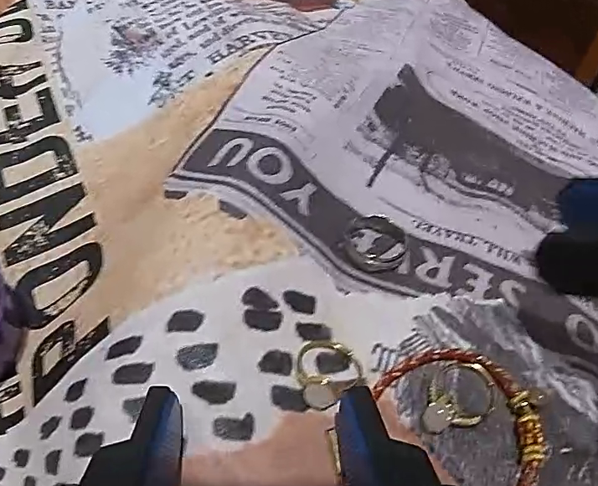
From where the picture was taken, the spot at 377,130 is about 21.7 centimeters away.
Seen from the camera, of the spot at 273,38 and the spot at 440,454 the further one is the spot at 273,38.
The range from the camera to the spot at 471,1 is 172.2 centimeters.
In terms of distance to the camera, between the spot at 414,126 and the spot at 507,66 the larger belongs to the spot at 507,66.
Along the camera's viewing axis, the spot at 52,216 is 19.5 centimeters out.
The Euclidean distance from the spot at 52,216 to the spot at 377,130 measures 14.2 centimeters.
